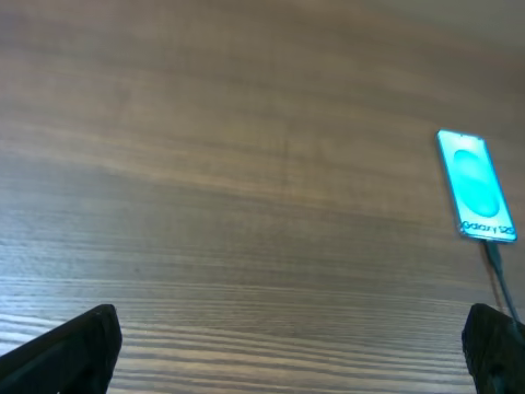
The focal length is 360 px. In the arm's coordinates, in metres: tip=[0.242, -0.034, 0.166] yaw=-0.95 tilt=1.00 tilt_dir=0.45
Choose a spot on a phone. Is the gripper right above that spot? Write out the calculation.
Phone: at (485, 219)
Spot straight below the gripper: (224, 370)
Gap right in the picture ≈ 0.261 m
Gap up in the picture ≈ 0.152 m
Picture right, in the arm's axes = (cos(yaw), sin(yaw)) = (cos(-0.95), sin(-0.95)) = (0.582, -0.813)
Picture up, in the arm's axes = (-sin(yaw), cos(yaw)) = (0.813, 0.582)
Move = gap right * picture right + gap up * picture up = 0.261 * (0.582, -0.813) + 0.152 * (0.813, 0.582) = (0.275, -0.124) m
Goal = tip + move = (0.242, -0.034) + (0.275, -0.124) = (0.517, -0.158) m
Distance to move = sqrt(0.275^2 + (-0.124)^2) = 0.302 m
Lined up (within 0.02 m)? 0.302 >= 0.02, so no
